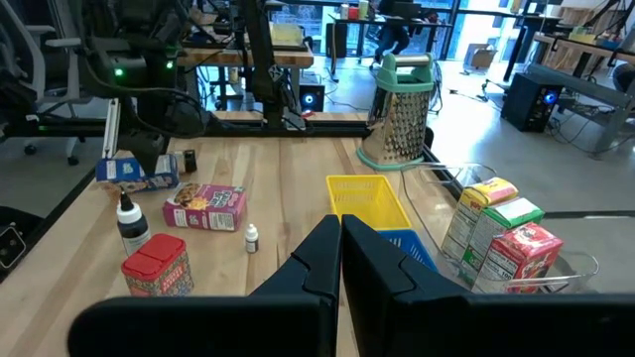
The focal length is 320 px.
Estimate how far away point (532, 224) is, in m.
0.388
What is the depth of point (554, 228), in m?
1.987
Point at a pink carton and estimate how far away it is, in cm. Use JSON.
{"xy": [205, 206], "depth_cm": 51.6}
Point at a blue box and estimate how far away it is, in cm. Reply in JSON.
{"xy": [120, 172], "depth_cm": 54.6}
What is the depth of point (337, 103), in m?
3.106
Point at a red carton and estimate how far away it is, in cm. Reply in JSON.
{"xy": [155, 269], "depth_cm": 35.5}
